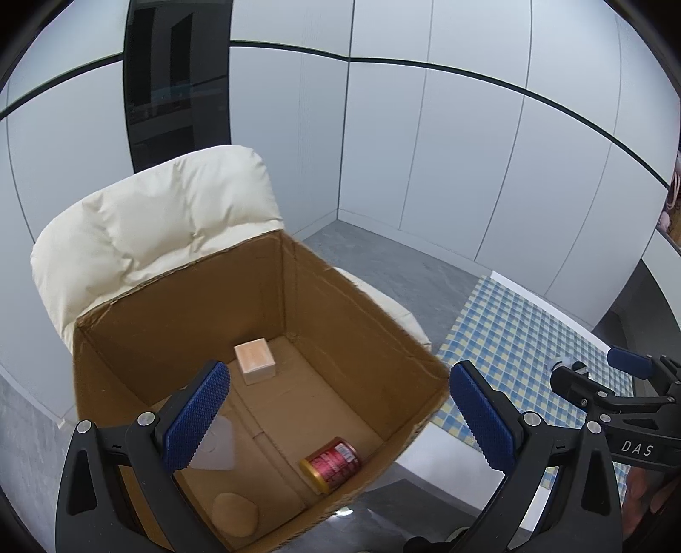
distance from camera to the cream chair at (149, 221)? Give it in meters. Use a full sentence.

The z-distance from the camera to the cream chair at (149, 221) is 0.362 meters.

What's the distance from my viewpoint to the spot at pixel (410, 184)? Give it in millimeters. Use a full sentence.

From the viewpoint of this photo, the spot at pixel (410, 184) is 1266 millimeters away.

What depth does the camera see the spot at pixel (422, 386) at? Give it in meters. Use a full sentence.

The spot at pixel (422, 386) appears at a camera distance of 0.235 meters.

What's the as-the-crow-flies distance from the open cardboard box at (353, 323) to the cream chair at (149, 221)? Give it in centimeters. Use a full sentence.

The actual distance between the open cardboard box at (353, 323) and the cream chair at (149, 221) is close to 39.0 centimeters.

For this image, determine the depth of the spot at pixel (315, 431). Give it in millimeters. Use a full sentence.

The estimated depth of the spot at pixel (315, 431) from the camera is 340 millimeters.

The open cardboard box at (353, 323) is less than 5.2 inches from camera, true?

No

